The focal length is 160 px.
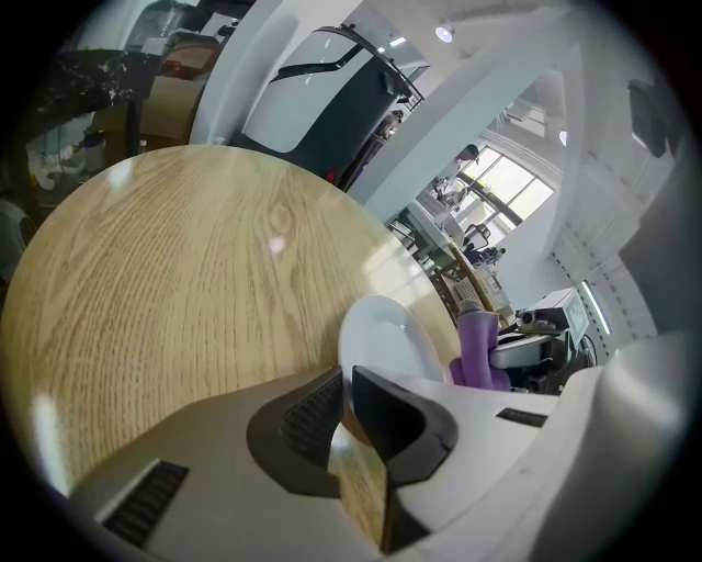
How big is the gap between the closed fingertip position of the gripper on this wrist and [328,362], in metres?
0.031

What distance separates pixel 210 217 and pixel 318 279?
0.112 metres

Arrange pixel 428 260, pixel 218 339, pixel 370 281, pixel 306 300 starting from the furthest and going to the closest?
pixel 428 260, pixel 370 281, pixel 306 300, pixel 218 339

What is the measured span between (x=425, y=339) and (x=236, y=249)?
221 millimetres

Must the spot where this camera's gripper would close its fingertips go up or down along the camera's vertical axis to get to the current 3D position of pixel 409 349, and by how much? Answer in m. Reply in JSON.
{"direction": "down", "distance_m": 0.027}

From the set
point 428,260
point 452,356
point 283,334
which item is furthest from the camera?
point 428,260

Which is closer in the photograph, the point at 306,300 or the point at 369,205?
the point at 306,300

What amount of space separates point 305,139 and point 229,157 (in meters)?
0.807

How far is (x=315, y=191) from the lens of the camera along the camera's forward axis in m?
0.274

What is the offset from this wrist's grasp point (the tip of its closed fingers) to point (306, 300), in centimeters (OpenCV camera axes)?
(-4.4, -3.8, 1.9)

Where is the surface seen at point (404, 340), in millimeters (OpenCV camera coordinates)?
(61, 69, 181)

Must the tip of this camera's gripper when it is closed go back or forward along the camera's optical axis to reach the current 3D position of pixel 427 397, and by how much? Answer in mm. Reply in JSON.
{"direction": "back", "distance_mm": 51}

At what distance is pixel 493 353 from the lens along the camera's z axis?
0.150 meters

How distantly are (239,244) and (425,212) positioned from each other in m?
0.847

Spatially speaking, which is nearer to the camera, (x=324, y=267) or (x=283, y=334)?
(x=283, y=334)

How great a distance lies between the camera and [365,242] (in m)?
0.270

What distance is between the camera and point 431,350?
18.7 cm

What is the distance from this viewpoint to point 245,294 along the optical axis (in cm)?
9.9

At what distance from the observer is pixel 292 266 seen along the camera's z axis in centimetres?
14.0

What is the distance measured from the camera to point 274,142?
693 mm

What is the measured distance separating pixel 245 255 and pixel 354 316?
10.5cm

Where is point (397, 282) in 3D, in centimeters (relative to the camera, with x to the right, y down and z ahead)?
(7.4, 0.3, 26.1)

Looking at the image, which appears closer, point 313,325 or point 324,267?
point 313,325

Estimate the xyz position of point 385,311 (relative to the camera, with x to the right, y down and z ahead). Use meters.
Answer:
(0.037, 0.033, 0.175)

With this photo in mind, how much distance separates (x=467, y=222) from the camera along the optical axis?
164.35 inches

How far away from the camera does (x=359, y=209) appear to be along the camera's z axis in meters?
0.370

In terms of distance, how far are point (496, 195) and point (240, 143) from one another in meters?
6.745
